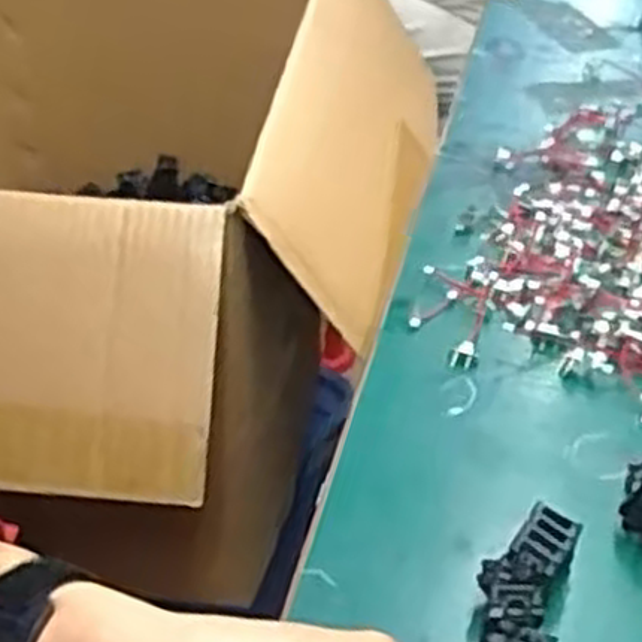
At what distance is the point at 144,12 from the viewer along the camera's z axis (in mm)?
1076

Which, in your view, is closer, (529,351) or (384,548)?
(384,548)

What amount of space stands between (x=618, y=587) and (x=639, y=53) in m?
0.49

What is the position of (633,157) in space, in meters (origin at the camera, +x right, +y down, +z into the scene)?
(0.199, -0.104, 0.667)

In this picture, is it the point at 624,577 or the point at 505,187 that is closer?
the point at 624,577

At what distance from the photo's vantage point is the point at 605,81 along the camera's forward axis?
2.494ft

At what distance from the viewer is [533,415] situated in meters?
0.51

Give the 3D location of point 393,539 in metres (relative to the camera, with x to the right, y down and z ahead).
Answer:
(0.031, 0.093, 0.451)

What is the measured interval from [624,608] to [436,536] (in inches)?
3.21

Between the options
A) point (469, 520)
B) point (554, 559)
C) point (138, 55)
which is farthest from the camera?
point (138, 55)

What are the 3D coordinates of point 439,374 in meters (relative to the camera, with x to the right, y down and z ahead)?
(0.060, 0.027, 0.532)

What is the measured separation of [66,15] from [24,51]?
63mm

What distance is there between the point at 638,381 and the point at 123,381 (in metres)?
0.28

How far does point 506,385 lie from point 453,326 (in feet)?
0.16

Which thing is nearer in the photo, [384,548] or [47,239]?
[384,548]

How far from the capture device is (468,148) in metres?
0.69

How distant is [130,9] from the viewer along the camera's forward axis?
1076 millimetres

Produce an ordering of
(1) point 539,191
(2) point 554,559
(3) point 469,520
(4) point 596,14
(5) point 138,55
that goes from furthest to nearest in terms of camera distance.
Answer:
1. (5) point 138,55
2. (4) point 596,14
3. (1) point 539,191
4. (3) point 469,520
5. (2) point 554,559

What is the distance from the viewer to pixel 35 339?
608mm

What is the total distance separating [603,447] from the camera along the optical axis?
0.49 meters

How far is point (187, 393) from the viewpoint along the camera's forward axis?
612mm

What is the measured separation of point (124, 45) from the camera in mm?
1098

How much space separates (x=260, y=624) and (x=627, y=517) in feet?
0.61
